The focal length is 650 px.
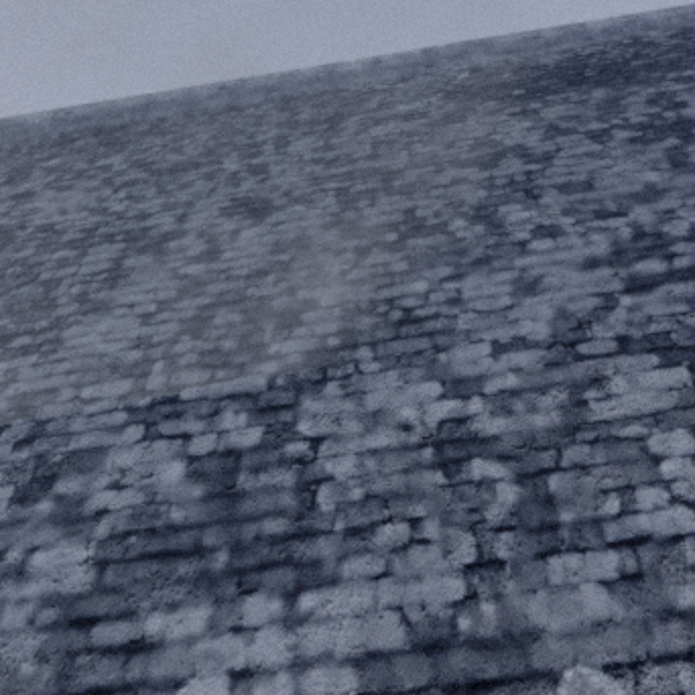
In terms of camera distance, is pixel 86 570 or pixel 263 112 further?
pixel 263 112

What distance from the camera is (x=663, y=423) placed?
395 cm

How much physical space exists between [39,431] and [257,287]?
2005 millimetres

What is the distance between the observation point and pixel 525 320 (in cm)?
484

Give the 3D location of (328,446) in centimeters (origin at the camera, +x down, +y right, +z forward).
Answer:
(68, -11, 437)

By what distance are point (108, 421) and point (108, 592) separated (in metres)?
1.39

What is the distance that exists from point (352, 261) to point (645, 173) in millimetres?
2735

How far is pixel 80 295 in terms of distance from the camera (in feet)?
20.3

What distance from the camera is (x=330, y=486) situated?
4.14 m

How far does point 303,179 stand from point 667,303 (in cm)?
382

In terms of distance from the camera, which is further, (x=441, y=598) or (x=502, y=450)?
(x=502, y=450)

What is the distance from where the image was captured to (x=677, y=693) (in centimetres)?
283

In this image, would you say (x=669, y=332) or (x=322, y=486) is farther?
(x=669, y=332)

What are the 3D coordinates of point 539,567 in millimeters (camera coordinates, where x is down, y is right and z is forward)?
(1250, 1094, 3450)

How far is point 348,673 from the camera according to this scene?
3.26 m

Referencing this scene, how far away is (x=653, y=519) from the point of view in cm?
351

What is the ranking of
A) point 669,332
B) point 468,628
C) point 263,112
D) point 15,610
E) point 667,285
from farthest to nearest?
point 263,112, point 667,285, point 669,332, point 15,610, point 468,628

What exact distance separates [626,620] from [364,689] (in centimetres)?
144

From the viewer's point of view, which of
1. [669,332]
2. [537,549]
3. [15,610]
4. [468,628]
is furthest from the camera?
[669,332]

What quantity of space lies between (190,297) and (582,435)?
3.49m

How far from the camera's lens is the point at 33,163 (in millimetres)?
8472

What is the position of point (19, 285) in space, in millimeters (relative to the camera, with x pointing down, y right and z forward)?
(-508, -2965, 6536)

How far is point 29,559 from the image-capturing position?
4.21 metres
